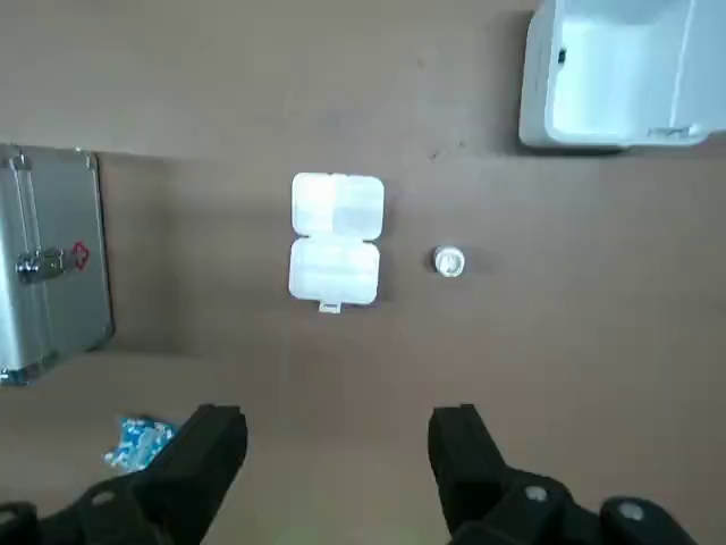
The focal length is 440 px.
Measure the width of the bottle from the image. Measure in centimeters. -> Probably around 3.8 centimeters.
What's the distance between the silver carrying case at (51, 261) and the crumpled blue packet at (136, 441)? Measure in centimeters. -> Best guess: 28.5 centimeters.
